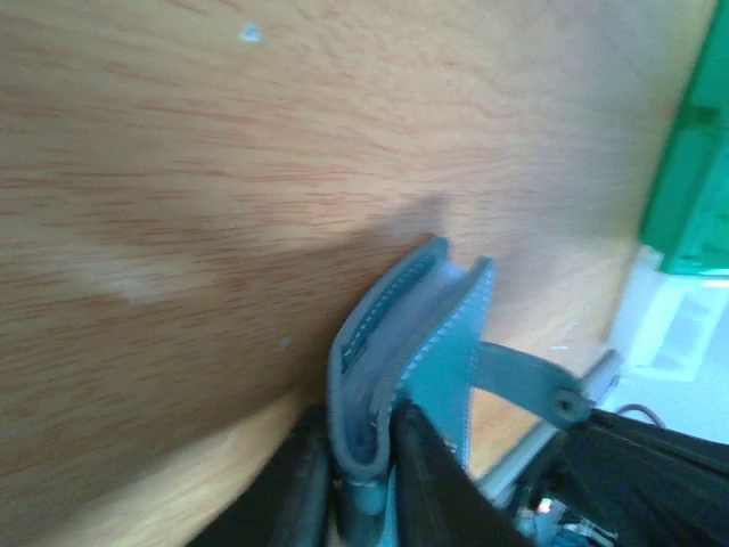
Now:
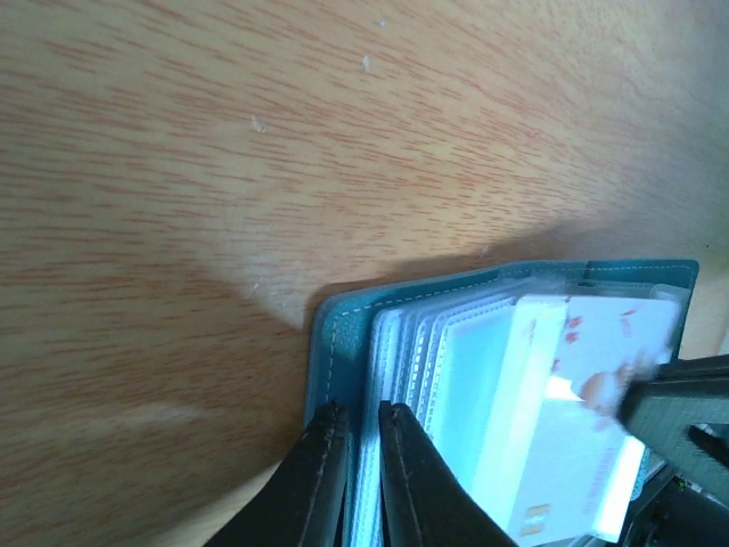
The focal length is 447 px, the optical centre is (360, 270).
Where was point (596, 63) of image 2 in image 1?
[419, 96]
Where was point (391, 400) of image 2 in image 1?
moved
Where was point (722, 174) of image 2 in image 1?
[605, 164]
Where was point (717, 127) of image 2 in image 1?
[595, 121]
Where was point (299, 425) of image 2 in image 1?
on the gripper
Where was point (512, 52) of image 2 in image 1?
[272, 117]
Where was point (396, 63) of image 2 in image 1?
[43, 184]
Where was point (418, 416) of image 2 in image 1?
moved
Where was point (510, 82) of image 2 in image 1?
[279, 153]
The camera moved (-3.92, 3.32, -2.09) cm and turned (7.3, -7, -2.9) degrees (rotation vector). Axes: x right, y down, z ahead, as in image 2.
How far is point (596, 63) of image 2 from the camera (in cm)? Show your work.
Match in image 1: (419, 96)
Lens distortion: small
Without the rotation = (419, 96) rotated by (-7.3, 7, 2.9) degrees = (480, 160)
Shift in x = 480 - 596 = -116 px
Pixels from centre = 480 - 360 = 120 px
Depth = (focal length × move right - pixels from centre × move ahead) / shift = (447 × (-3.92) - 120 × (-2.09)) / (-116) = (-1752.24 - (-250.8)) / (-116) = -1501.44 / (-116) = 12.9 cm
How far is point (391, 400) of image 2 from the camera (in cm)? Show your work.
Match in image 1: it moved, so can't triangulate
Depth ≈ 9.4 cm
